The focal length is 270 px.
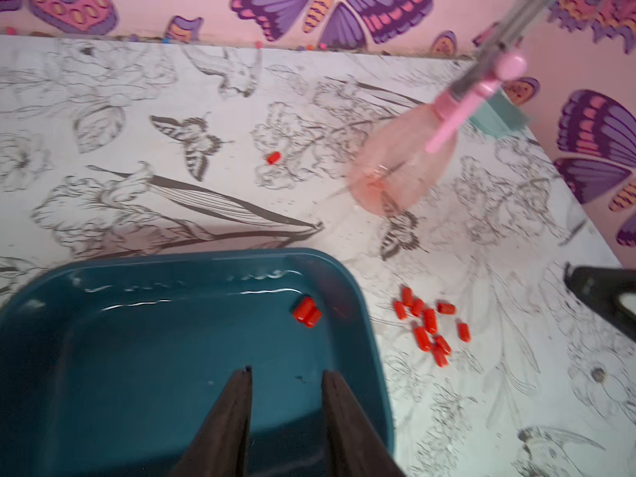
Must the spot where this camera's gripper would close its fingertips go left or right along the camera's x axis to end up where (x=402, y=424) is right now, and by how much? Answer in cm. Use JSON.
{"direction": "right", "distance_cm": 8.7}

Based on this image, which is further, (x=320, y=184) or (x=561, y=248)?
(x=561, y=248)

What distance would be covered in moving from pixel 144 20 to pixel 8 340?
36.5 centimetres

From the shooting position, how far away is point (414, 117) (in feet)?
0.806

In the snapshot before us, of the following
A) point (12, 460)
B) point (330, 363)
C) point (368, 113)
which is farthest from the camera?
point (368, 113)

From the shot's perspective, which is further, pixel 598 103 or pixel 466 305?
pixel 598 103

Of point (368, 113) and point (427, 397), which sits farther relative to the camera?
point (368, 113)

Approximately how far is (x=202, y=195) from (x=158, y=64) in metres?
0.193

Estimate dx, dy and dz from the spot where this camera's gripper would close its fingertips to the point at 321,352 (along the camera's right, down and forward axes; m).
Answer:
(0.013, 0.051, 0.160)

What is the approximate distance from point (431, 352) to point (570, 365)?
0.606ft

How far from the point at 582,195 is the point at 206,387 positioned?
64.4cm

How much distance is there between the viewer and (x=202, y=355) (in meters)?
0.220

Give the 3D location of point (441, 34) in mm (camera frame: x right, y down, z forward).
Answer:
(227, -361, 529)

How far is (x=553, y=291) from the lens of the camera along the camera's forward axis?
38.8cm

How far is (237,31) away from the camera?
375 millimetres

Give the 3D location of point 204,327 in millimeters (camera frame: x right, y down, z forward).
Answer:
(-102, 74, 228)

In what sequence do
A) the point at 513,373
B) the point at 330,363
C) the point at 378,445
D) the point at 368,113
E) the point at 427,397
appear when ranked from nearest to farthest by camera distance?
1. the point at 378,445
2. the point at 330,363
3. the point at 427,397
4. the point at 513,373
5. the point at 368,113

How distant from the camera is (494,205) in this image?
0.418 metres

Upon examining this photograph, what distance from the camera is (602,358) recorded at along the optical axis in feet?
1.217

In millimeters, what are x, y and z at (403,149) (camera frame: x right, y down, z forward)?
(77, -79, 260)

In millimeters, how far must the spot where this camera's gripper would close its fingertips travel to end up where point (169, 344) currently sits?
169

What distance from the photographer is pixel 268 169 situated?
1.035ft

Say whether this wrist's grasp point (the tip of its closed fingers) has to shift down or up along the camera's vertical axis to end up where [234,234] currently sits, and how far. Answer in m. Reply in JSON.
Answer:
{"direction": "up", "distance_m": 0.053}

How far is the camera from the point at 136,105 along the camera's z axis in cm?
29.0

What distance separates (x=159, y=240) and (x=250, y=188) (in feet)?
0.357

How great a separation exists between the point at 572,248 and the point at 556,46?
0.326m

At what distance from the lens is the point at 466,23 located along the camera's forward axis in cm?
53.2
